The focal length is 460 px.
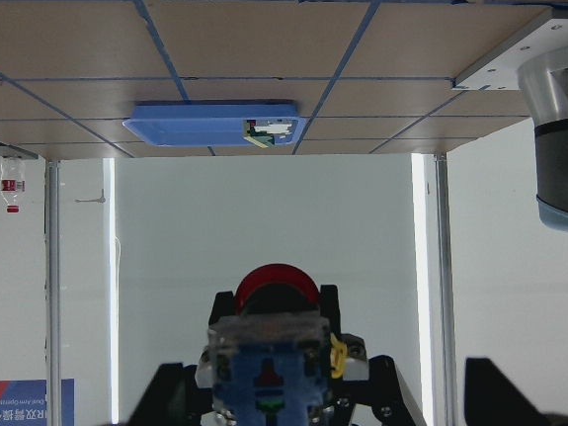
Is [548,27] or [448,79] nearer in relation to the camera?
[548,27]

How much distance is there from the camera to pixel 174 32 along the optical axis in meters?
0.52

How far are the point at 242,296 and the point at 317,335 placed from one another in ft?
0.21

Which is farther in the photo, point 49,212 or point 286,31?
point 49,212

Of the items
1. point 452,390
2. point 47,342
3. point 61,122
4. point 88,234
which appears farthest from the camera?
point 88,234

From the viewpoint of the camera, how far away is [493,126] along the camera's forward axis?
107.7 cm

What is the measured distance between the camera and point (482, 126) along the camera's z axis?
107.3 centimetres

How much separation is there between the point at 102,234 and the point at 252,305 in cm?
245.1

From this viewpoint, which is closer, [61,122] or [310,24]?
[310,24]

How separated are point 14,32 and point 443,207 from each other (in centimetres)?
124.8

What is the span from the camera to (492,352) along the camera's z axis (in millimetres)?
2508

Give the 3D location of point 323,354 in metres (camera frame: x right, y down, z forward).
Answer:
(0.012, 0.043, 0.142)

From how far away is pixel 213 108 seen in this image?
32.48 inches

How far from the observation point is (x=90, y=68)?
24.84 inches

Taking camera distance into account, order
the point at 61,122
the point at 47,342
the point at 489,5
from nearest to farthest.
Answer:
the point at 489,5
the point at 61,122
the point at 47,342

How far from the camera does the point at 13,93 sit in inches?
28.82

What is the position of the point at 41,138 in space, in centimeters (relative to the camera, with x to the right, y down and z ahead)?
(-57.0, -17.5, 108.3)

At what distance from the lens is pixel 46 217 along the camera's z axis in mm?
1331

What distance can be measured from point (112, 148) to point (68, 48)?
68.0 centimetres

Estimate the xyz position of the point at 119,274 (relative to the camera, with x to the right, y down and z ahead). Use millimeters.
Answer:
(-872, 324, 2445)

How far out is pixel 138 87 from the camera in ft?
2.37

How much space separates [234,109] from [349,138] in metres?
0.45

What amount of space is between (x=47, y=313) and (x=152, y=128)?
0.71 m
